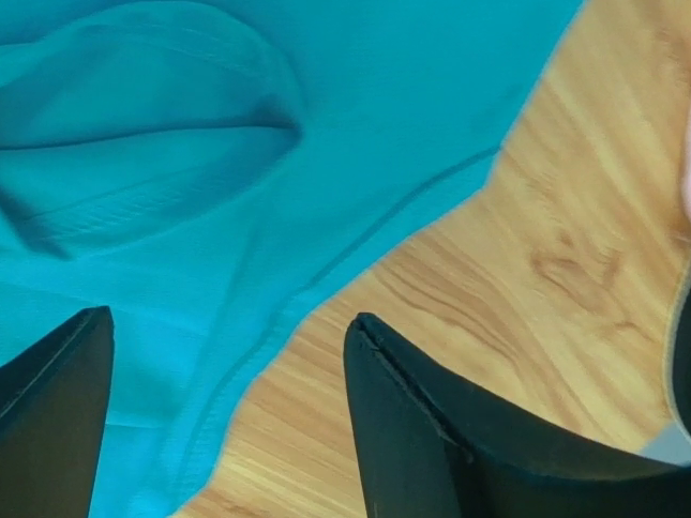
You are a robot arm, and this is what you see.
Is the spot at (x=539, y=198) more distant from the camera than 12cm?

yes

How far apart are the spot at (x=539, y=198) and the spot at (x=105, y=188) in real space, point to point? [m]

~0.168m

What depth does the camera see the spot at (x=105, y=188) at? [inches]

~7.8in

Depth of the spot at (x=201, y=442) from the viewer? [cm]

~26.9cm

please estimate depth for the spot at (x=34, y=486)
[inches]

~3.5in

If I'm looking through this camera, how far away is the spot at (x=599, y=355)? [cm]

~35.7cm

